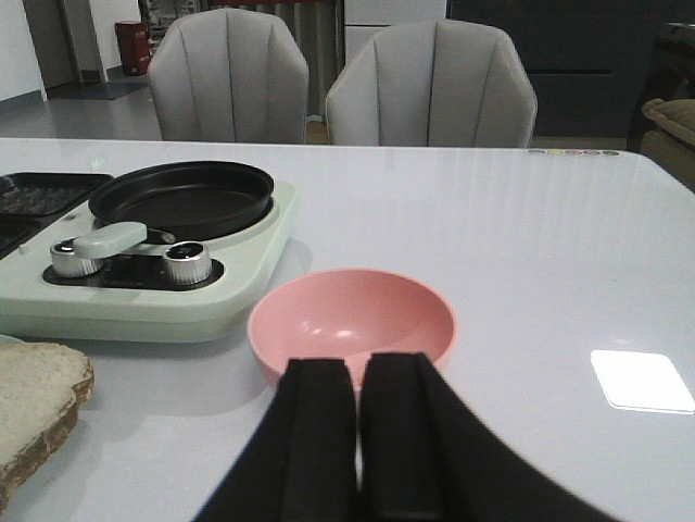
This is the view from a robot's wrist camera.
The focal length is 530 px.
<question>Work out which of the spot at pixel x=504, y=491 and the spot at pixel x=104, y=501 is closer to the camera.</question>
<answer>the spot at pixel x=504, y=491</answer>
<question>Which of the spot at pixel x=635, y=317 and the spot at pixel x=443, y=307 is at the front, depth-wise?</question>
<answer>the spot at pixel x=443, y=307</answer>
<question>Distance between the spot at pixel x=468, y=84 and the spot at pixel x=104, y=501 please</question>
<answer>116 cm</answer>
